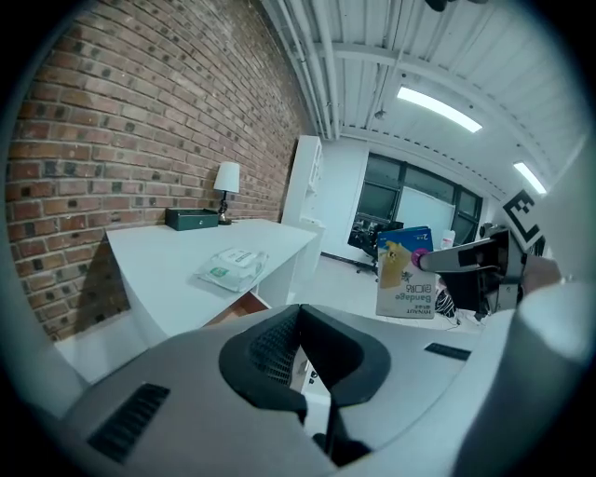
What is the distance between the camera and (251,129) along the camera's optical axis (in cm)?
98.1

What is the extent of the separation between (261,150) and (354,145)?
2.657 m

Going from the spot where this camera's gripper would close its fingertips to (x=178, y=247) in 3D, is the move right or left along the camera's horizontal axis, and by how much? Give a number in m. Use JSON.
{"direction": "left", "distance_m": 0.430}

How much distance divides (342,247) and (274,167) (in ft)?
7.944

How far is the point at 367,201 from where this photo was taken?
3.248 metres

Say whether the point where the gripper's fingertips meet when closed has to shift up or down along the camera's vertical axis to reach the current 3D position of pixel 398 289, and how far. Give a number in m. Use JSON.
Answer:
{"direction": "down", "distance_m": 0.037}

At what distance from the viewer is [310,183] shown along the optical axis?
6.625 feet

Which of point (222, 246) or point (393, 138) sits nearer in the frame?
point (222, 246)

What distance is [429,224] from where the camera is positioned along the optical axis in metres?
2.958

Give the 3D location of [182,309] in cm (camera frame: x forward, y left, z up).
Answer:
(19.6, 21.2, -13.7)

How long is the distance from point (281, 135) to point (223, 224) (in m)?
1.285

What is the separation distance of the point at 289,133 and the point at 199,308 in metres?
2.019

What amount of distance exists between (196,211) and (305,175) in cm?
152.1

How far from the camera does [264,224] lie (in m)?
1.198

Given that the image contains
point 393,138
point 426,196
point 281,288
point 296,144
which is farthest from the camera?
point 426,196

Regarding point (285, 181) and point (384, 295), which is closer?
point (384, 295)

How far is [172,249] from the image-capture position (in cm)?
38.2

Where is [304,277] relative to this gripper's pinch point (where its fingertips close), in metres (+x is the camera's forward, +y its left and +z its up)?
(1.934, -0.076, -0.581)

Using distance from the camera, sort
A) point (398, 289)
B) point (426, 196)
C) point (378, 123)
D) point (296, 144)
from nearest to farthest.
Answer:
point (398, 289) → point (296, 144) → point (378, 123) → point (426, 196)

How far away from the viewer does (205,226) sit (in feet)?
2.240

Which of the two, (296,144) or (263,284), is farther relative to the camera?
(296,144)

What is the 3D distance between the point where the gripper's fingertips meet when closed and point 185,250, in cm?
49.4

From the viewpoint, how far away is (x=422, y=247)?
174 mm

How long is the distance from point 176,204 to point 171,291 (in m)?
0.621

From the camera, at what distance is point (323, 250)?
3336 mm

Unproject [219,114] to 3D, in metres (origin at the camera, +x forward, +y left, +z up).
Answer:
(0.652, 0.494, 0.754)

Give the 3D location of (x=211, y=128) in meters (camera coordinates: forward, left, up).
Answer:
(0.650, 0.521, 0.642)
